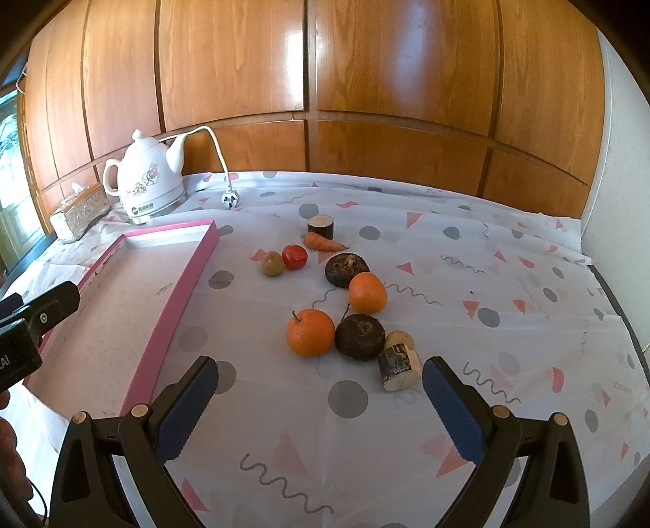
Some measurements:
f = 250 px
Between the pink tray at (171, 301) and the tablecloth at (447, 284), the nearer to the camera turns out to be the pink tray.
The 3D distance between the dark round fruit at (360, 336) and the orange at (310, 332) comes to 1.6 inches.
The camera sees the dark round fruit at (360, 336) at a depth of 7.8 inches.
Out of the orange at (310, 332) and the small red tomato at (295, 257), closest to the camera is the orange.
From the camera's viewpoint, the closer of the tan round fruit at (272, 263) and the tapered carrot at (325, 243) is the tan round fruit.
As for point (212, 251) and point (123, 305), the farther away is point (212, 251).
